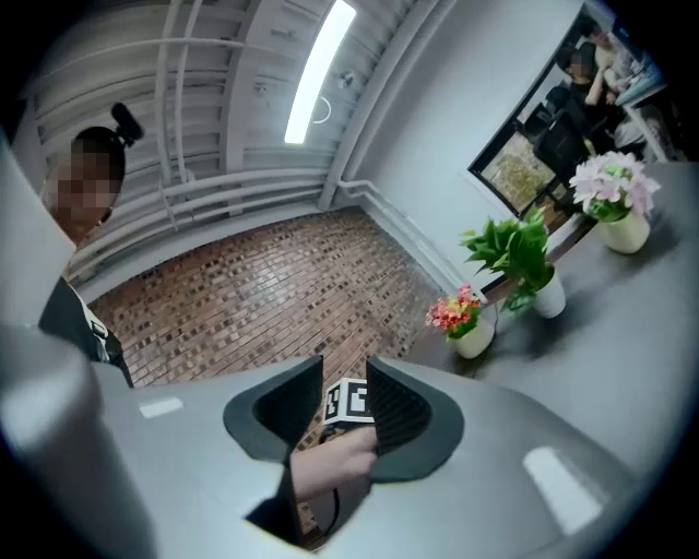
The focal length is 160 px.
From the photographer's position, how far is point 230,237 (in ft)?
4.540

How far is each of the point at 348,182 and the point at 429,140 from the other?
113.5 cm

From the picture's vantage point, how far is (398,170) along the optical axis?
194.8cm

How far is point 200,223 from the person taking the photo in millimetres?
1311

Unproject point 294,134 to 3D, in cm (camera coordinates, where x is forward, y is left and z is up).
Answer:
(102.6, 42.4, 111.0)

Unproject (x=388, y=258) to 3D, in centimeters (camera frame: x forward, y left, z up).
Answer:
(206.2, -50.7, 22.9)

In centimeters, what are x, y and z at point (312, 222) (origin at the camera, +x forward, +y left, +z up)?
(192.5, 43.1, 65.6)

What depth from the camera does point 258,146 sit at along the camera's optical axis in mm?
1349

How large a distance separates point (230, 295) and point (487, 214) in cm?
267.4

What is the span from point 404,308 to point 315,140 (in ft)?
7.600

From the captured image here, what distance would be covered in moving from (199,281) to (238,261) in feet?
1.216

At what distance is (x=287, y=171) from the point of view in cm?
147.4

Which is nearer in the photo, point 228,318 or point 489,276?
point 228,318

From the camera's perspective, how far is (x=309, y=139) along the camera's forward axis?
1673mm

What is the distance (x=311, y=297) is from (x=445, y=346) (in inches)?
41.87

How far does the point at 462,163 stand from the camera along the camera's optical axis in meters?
1.437

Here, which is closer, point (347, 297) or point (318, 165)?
point (347, 297)

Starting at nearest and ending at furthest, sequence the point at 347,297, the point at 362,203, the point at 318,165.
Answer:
the point at 347,297
the point at 318,165
the point at 362,203

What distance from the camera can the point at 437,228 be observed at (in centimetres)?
195.2

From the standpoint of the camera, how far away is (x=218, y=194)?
43.98 inches

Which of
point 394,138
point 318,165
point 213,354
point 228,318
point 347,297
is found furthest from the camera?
point 318,165

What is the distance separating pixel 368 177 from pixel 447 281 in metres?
1.897
